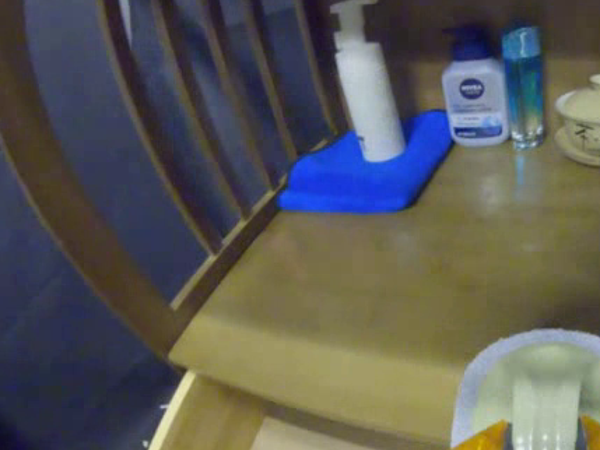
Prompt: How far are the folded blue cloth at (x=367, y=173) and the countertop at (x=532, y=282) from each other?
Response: 19.6 cm

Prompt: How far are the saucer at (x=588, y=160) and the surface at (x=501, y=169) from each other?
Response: 8.1 cm

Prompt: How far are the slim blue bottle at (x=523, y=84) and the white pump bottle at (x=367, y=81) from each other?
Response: 14.6 cm

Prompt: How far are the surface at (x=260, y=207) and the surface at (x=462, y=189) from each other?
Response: 19.3 cm

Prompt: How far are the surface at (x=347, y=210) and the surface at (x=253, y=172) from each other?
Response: 10.5 cm

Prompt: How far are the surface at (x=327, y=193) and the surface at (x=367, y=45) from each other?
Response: 15.9 cm

